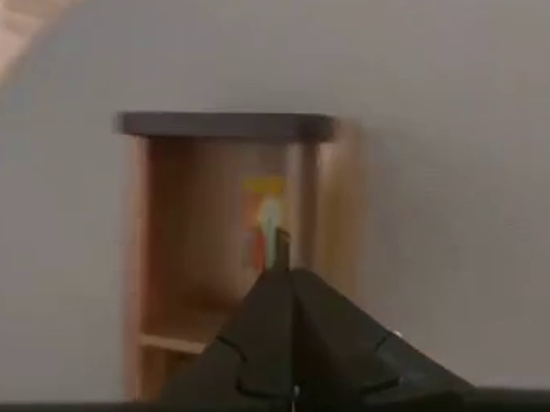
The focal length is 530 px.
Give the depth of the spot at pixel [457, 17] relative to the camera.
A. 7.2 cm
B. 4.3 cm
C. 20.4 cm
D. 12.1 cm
C.
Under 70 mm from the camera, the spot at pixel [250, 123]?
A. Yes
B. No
B.
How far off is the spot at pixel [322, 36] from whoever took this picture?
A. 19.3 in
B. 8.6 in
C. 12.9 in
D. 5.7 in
B.
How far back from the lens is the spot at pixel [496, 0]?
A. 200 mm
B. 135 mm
A.
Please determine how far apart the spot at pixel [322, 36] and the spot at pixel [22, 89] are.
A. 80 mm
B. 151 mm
B.
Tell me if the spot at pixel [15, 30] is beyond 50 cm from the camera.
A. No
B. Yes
A.
